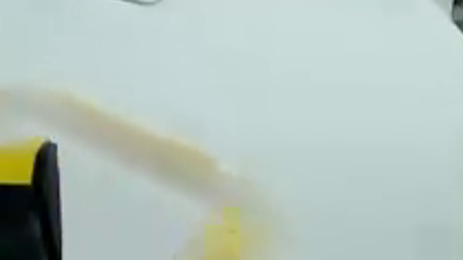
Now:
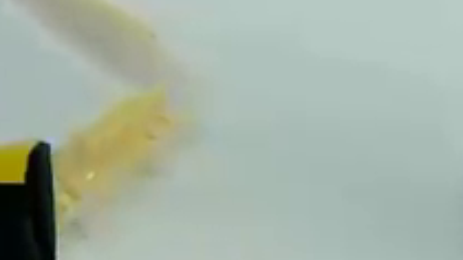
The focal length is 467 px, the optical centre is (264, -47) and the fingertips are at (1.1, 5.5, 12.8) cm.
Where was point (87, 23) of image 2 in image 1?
[154, 159]
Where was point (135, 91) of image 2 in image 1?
[210, 210]
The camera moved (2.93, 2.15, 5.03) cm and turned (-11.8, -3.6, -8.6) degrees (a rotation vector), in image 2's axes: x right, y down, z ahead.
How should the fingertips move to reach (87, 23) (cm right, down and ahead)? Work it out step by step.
In image 1: (154, 159)
Lens distortion: large, but it has little effect on this depth
Without the rotation = (154, 159) rotated by (11.8, 3.6, 8.6) degrees = (170, 36)
Parallax in x = 170 - 87 = 83 px
Pixels from centre = 170 - 264 = -94 px
Depth = (focal length * move right - pixels from centre * move ahead) / parallax = (467 * 2.93 - (-94) * 5.03) / 83 = (1368.31 - (-472.82)) / 83 = 1841.13 / 83 = 22.2 cm
Right of the camera ≈ -9.0 cm
Down from the camera ≈ 3.5 cm
From the fingertips = (right, down, depth) - fingertips = (-9.0, 3.5, 22.2) - (1.1, 5.5, 12.8) = (-10.1, -2.0, 9.4) cm
Would the fingertips close on that exact spot? no
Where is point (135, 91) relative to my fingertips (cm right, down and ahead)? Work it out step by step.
In image 1: (210, 210)
Lens distortion: large, but it has little effect on this depth
Without the rotation = (210, 210) rotated by (11.8, 3.6, 8.6) degrees = (215, 87)
Parallax in x = 215 - 135 = 80 px
Pixels from centre = 215 - 264 = -49 px
Depth = (focal length * move right - pixels from centre * move ahead) / parallax = (467 * 2.93 - (-49) * 5.03) / 80 = (1368.31 - (-246.47)) / 80 = 1614.78 / 80 = 20.2 cm
Right of the camera ≈ -5.9 cm
Down from the camera ≈ 6.4 cm
From the fingertips = (right, down, depth) - fingertips = (-5.9, 6.4, 20.2) - (1.1, 5.5, 12.8) = (-7.0, 0.9, 7.4) cm
Would the fingertips close on that exact spot? no
